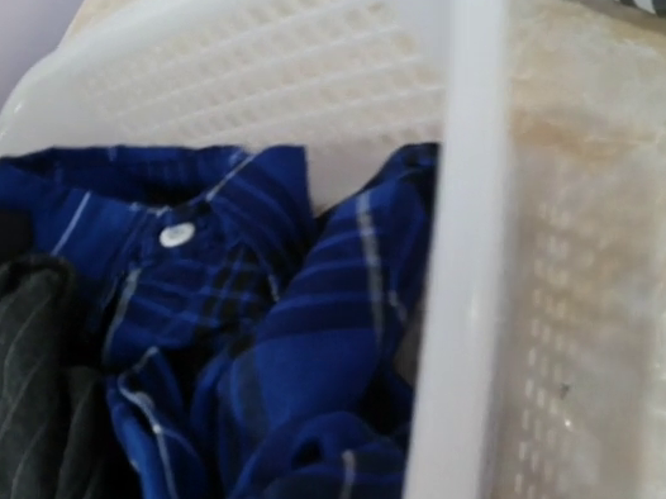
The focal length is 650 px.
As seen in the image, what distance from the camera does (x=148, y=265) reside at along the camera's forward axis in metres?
0.21

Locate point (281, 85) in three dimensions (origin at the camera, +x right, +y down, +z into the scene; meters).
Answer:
(-0.020, -0.063, 0.246)

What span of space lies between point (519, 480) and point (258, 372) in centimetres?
9.8

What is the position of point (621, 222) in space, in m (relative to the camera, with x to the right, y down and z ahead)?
(0.096, -0.009, 0.205)

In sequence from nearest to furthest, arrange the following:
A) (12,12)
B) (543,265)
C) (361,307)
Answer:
(361,307), (543,265), (12,12)

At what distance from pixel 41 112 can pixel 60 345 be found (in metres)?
0.15

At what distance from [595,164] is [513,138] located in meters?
0.04

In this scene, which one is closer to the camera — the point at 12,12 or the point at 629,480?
the point at 629,480

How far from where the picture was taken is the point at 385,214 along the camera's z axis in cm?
18.3

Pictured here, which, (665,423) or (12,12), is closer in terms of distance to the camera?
(665,423)

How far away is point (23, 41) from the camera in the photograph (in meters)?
0.59

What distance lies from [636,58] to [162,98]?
192 mm

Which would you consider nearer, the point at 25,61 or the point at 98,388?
the point at 98,388

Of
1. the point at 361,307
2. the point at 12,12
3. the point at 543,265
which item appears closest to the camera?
the point at 361,307

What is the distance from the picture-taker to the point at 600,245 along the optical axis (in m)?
0.21

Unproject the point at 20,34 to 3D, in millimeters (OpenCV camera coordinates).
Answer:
(-305, -211, 582)

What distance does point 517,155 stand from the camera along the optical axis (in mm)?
238

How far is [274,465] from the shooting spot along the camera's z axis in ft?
0.48

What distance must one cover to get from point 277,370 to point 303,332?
0.01 m

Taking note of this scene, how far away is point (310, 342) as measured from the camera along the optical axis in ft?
0.54

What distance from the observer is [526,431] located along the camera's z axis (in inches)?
7.98

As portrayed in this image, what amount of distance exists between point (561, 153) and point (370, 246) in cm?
9.3

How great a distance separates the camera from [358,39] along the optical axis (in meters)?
0.22
